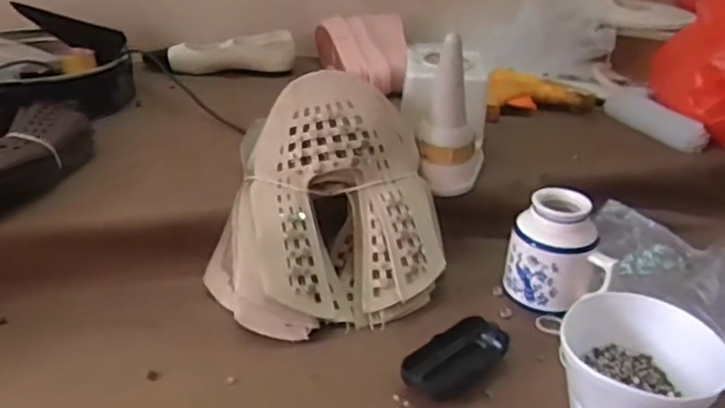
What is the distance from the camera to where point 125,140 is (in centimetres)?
81.2

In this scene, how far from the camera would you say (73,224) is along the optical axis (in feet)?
2.243

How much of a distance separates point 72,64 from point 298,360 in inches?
23.82

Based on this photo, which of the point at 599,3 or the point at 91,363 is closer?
the point at 91,363

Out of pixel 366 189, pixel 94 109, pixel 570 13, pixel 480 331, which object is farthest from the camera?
pixel 570 13

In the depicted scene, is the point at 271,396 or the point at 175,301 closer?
the point at 271,396

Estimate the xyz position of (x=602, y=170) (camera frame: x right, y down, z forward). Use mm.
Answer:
(308, -43, 837)

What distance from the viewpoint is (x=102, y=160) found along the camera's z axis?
2.511 ft

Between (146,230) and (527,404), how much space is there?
420 millimetres

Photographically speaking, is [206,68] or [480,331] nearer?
[480,331]

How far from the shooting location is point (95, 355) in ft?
2.001

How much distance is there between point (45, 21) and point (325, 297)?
2.317ft

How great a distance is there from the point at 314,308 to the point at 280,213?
10.1cm

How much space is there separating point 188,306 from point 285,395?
16.4cm

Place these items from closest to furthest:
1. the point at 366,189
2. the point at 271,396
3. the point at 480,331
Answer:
1. the point at 271,396
2. the point at 480,331
3. the point at 366,189

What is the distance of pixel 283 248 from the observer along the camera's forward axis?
2.070 feet

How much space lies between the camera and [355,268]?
68.5 cm

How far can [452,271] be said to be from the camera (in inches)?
29.12

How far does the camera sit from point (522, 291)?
2.236 feet

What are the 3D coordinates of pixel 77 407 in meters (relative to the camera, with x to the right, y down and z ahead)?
(-0.243, 0.173, 0.554)

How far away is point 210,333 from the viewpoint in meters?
0.631

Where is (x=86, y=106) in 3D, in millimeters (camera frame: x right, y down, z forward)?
(-374, -132, 882)

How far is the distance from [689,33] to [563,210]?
0.566 m
